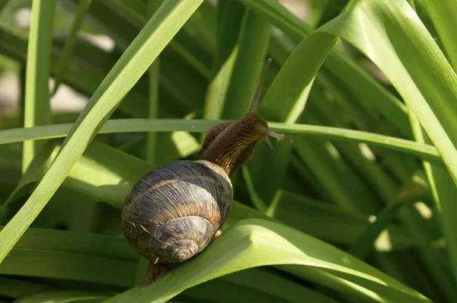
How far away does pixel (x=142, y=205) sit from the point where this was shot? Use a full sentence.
Pixel (x=142, y=205) sits 0.203 m from the camera.
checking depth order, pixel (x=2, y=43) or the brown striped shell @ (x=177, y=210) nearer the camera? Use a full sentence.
When pixel (x=2, y=43) and the brown striped shell @ (x=177, y=210) are compared by distance to the camera, the closer is the brown striped shell @ (x=177, y=210).
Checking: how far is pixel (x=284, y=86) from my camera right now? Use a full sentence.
From where the picture was taken, pixel (x=284, y=86) is about 0.213 m away.
